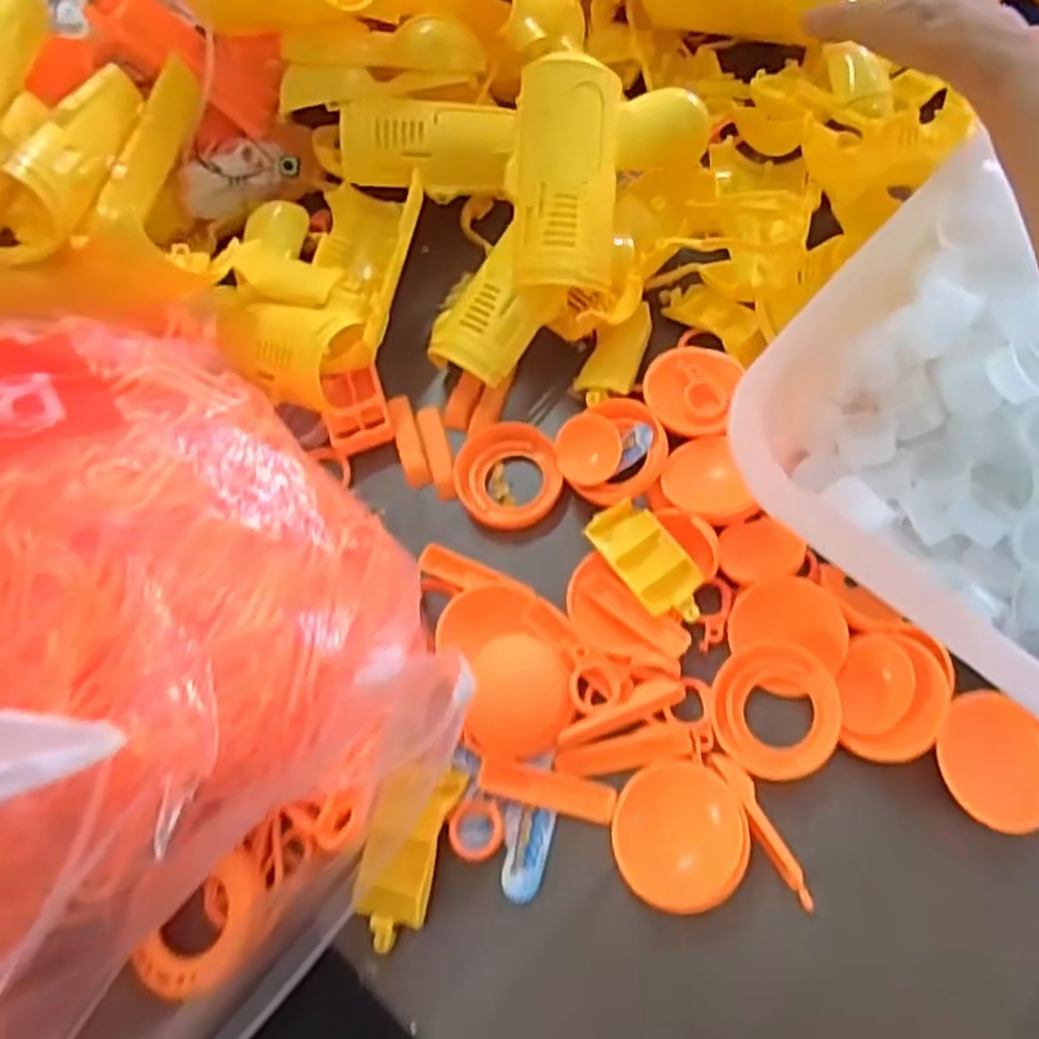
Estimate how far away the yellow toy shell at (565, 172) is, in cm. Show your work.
Edges: (571, 52), (557, 288)
True size ≈ 12.7 cm
Size in pixels = √((571 − 557)² + (288 − 52)²) = 236 px
Focal length ≈ 790 px
Distance from the camera = focal length × true size ÷ size in pixels = 790 × 12.7 ÷ 236 = 42.5 cm
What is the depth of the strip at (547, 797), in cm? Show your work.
Edges: (479, 771), (614, 808)
True size ≈ 6.4 cm
Size in pixels = √((614 − 479)² + (808 − 771)²) = 140 px
Distance from the camera = focal length × true size ÷ size in pixels = 790 × 6.4 ÷ 140 = 36.1 cm
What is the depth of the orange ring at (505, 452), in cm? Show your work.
Edges: (508, 421), (508, 532)
True size ≈ 6.0 cm
Size in pixels = 532 − 421 = 111 px
Distance from the camera = focal length × true size ÷ size in pixels = 790 × 6.0 ÷ 111 = 42.7 cm
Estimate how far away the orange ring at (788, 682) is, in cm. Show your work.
Edges: (776, 642), (776, 782)
True size ≈ 6.4 cm
Size in pixels = 782 − 642 = 140 px
Distance from the camera = focal length × true size ÷ size in pixels = 790 × 6.4 ÷ 140 = 36.1 cm
